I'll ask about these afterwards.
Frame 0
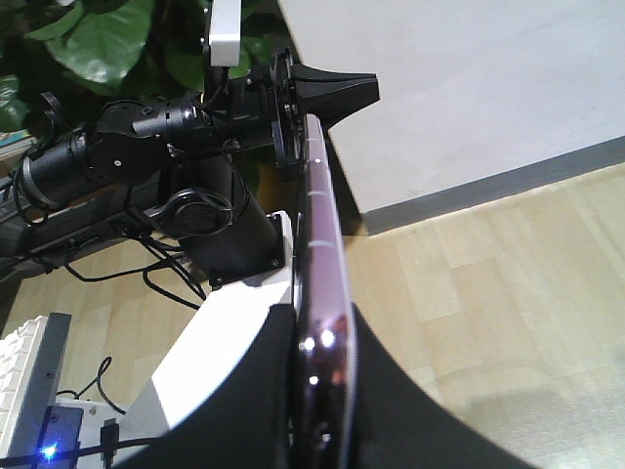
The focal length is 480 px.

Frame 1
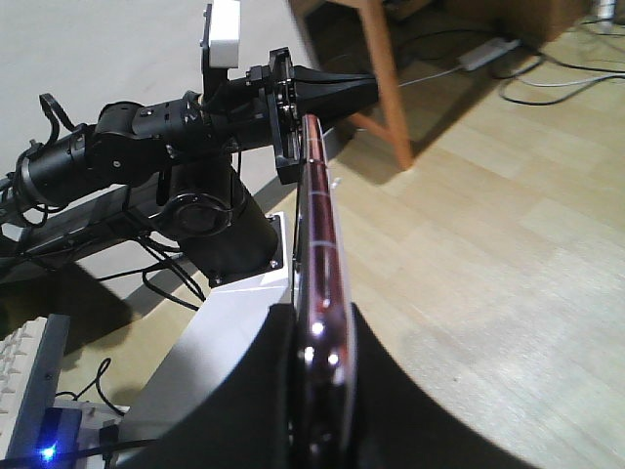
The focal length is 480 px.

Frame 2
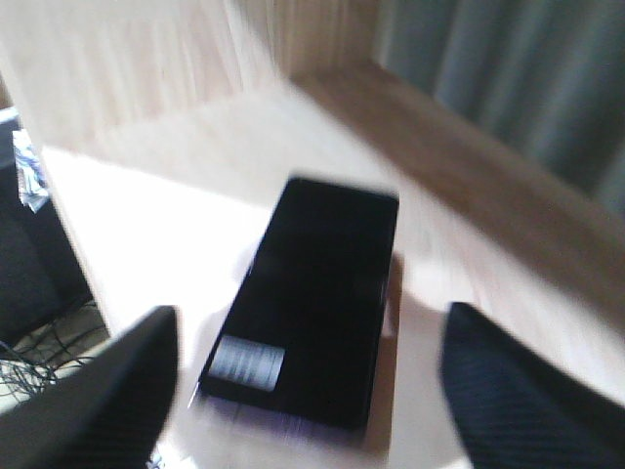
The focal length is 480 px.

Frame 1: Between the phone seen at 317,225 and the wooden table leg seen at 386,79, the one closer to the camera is the phone.
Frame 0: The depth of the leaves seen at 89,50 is 96.9 cm.
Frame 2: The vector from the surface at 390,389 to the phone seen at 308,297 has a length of 6.0 cm.
